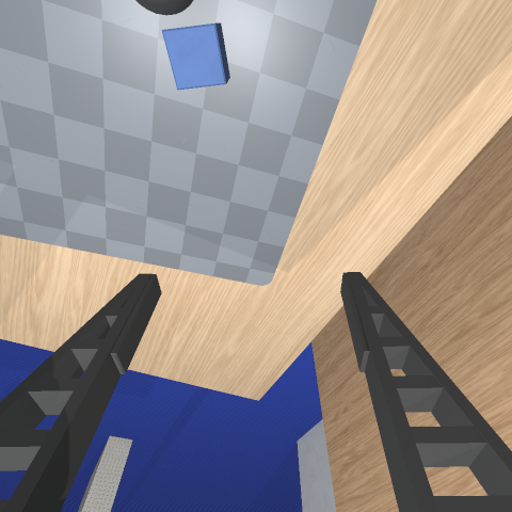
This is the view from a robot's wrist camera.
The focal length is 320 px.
Where's the point at (240, 210) relative to the claw, left or right? Left, that's it.
how much distance between gripper fingers and the cube
Measure in cm. It's 26.2 cm.
If you want to line up with the point at (132, 206), is it a left or a right move? Hmm, left.
At what distance from the camera does the point at (384, 21) appear? Measure in cm. 31.1 cm from the camera.
The point at (384, 21), left or right of the fingertips, and how much? Measure in cm. It comes to 11.3 cm to the right.
